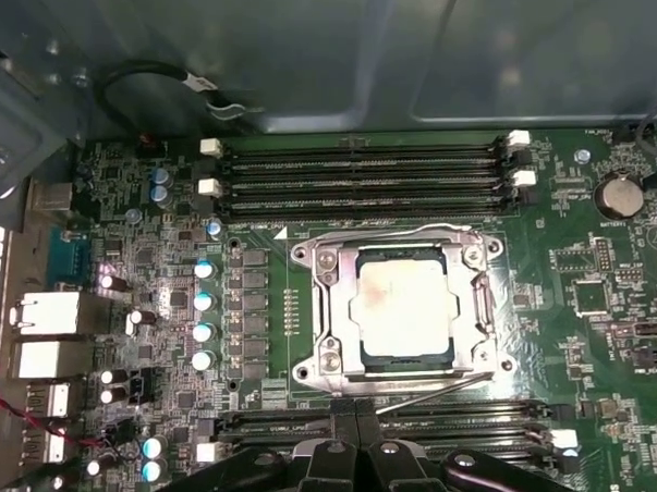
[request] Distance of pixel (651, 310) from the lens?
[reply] 206 millimetres
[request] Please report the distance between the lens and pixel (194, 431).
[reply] 190 millimetres
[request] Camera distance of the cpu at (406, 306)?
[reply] 197 millimetres
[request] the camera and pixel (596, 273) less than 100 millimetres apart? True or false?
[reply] false
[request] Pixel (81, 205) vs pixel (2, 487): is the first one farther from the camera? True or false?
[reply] true
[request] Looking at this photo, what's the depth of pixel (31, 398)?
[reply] 178 millimetres
